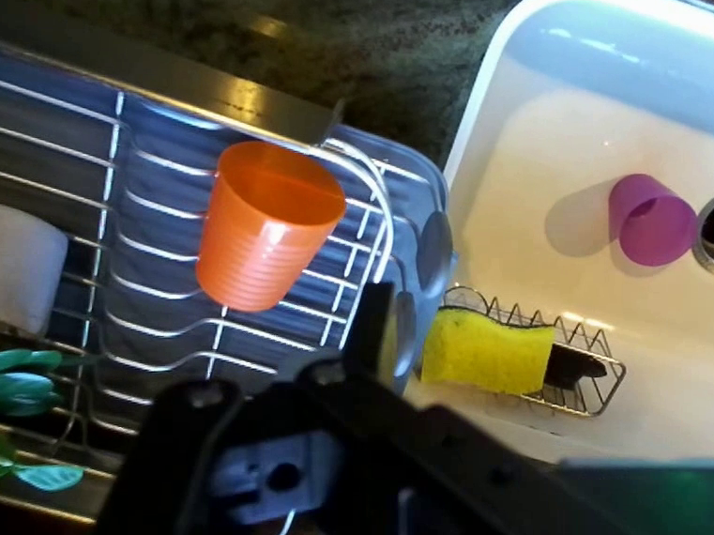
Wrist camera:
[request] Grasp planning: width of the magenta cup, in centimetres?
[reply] 10.0 centimetres
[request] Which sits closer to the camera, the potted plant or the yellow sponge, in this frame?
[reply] The potted plant
